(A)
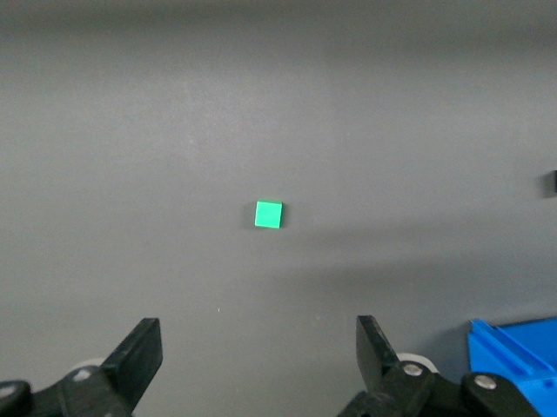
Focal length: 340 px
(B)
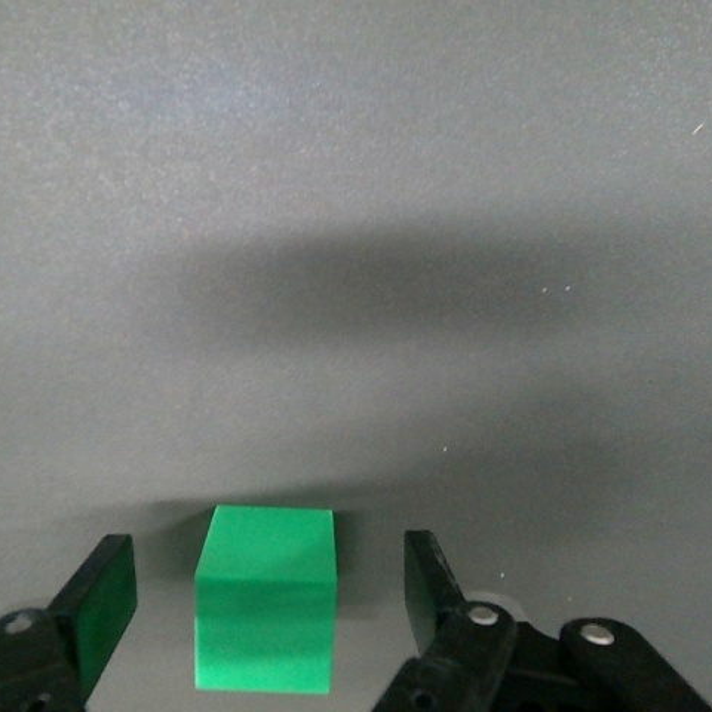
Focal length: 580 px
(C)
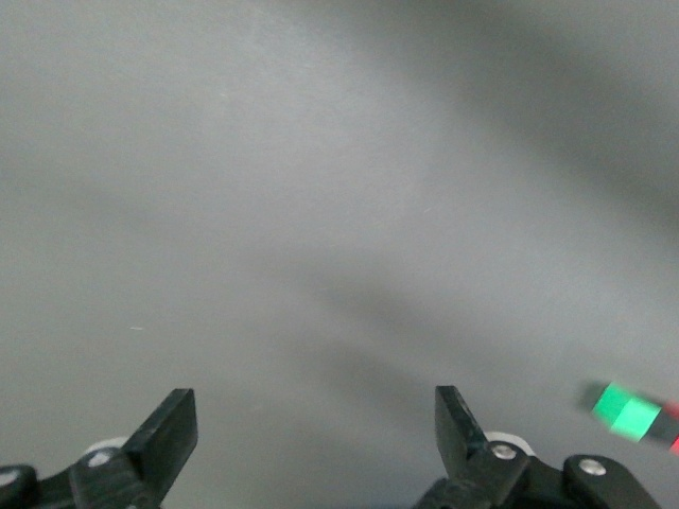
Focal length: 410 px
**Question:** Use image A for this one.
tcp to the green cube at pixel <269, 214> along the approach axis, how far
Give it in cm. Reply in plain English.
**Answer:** The green cube at pixel <269, 214>: 33.0 cm.

